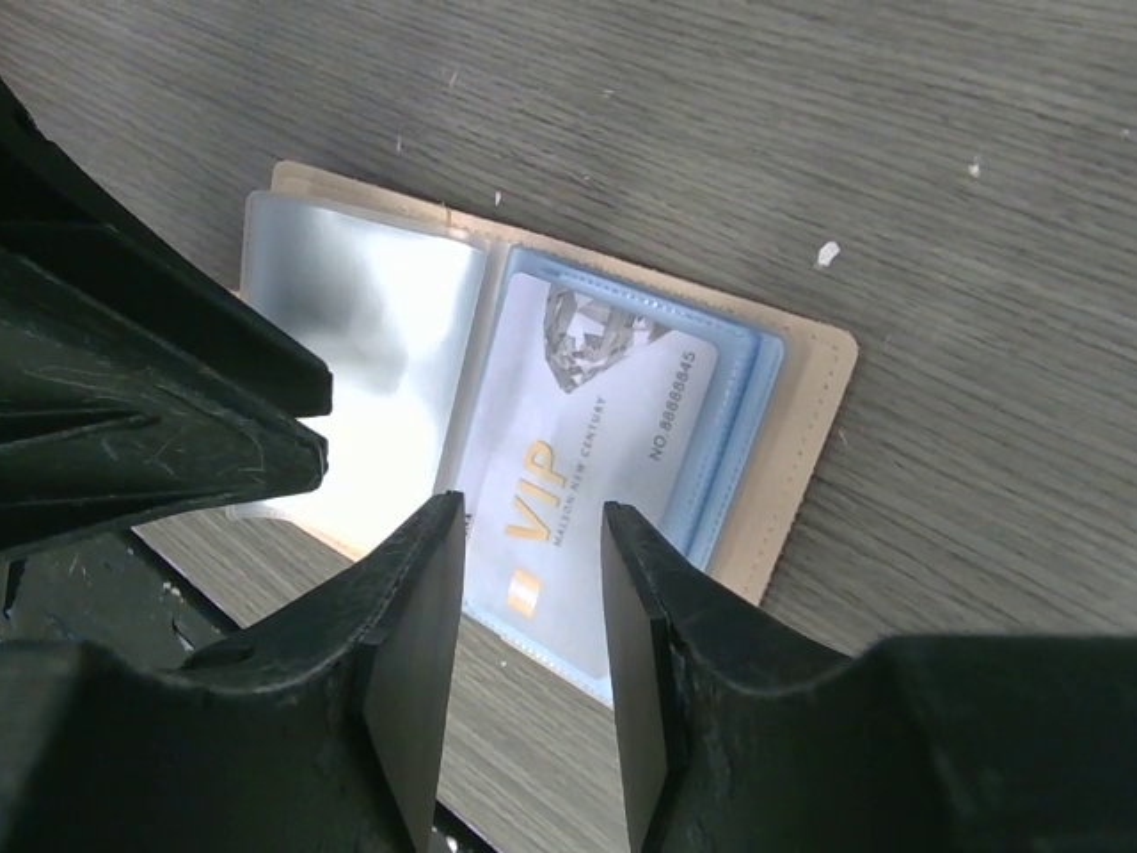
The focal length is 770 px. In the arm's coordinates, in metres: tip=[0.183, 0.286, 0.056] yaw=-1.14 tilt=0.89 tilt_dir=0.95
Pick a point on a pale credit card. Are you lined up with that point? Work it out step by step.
Pale credit card: pixel (596, 374)
Going straight down, the gripper lands at: (605, 484)
Offset right in the picture: about -0.003 m
Offset up in the picture: about 0.025 m
Picture right, in the arm's axes = (cos(yaw), sin(yaw)) = (cos(-1.14), sin(-1.14)) = (0.418, -0.909)
Picture up, in the arm's axes = (-sin(yaw), cos(yaw)) = (0.909, 0.418)
Move = offset right * picture right + offset up * picture up = -0.003 * (0.418, -0.909) + 0.025 * (0.909, 0.418) = (0.021, 0.013) m
Target = tip + move = (0.183, 0.286) + (0.021, 0.013) = (0.204, 0.299) m
Length of the move = sqrt(0.021^2 + 0.013^2) = 0.025 m
Lined up (within 0.02 m)? 0.025 >= 0.02, so no
